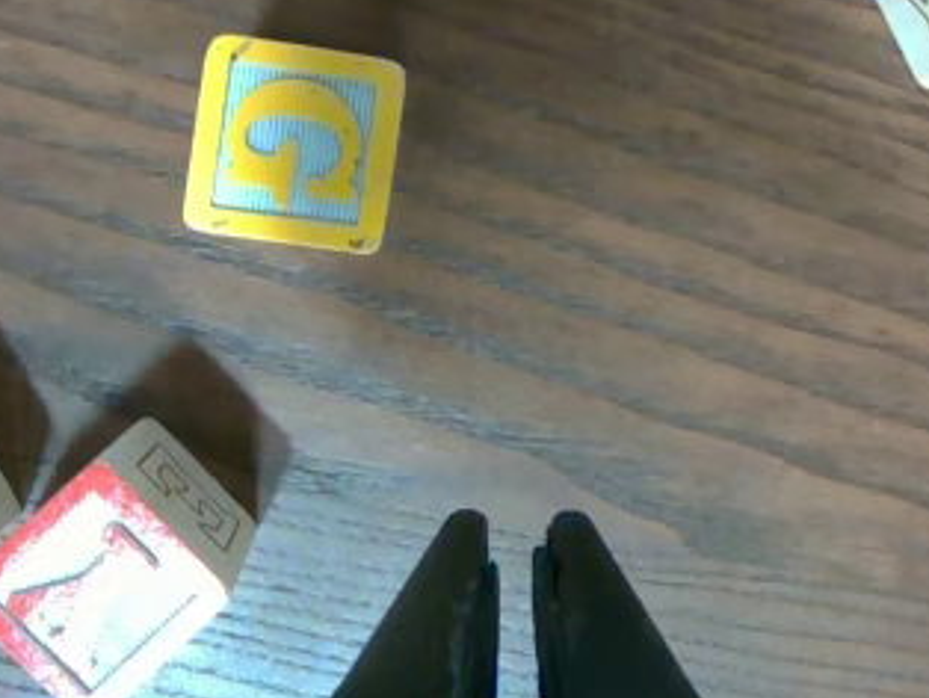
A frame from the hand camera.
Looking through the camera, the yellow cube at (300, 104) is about one hundred forty-five millimetres away.
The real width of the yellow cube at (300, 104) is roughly thirty millimetres.
